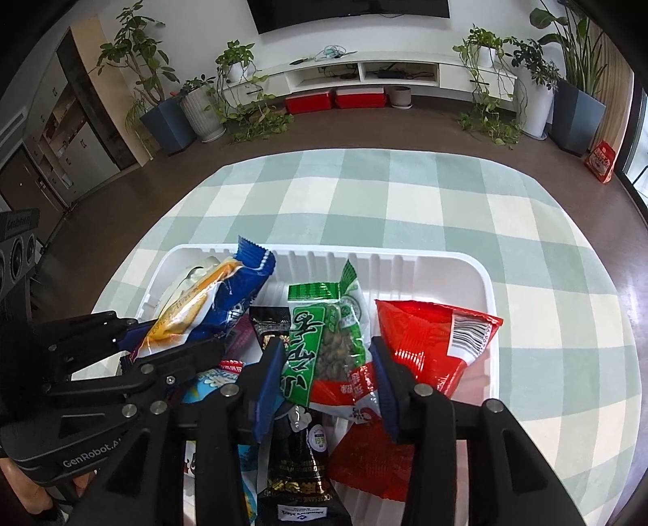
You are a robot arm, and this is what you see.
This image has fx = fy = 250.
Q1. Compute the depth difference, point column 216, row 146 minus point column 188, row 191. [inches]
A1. 9.8 in

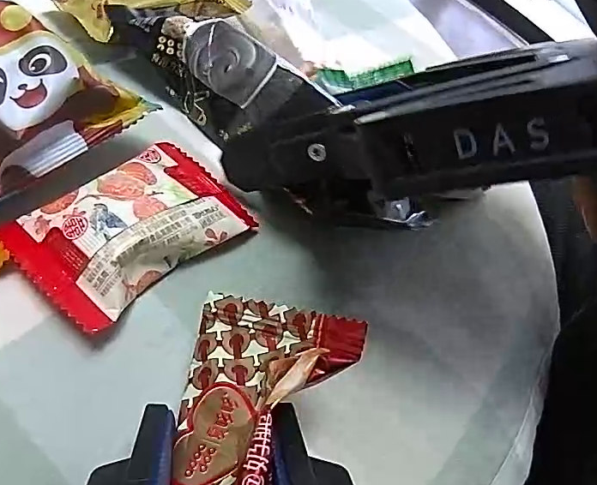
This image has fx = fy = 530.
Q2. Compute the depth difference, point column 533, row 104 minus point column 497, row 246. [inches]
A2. -4.9 in

